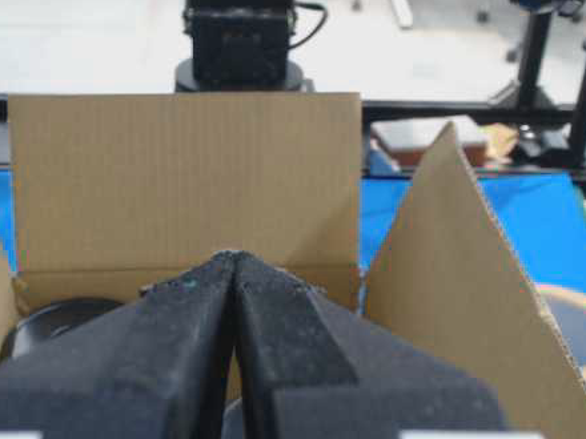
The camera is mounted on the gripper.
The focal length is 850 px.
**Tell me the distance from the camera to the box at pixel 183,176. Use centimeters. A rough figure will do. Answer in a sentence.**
The depth of the box at pixel 183,176 is 46 cm.

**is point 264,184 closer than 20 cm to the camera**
No

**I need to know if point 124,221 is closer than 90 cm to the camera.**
Yes

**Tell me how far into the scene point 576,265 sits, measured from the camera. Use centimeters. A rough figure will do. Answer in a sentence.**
The range from the camera to point 576,265 is 63 cm.

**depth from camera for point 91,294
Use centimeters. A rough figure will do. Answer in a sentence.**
The camera is separated from point 91,294 by 48 cm.

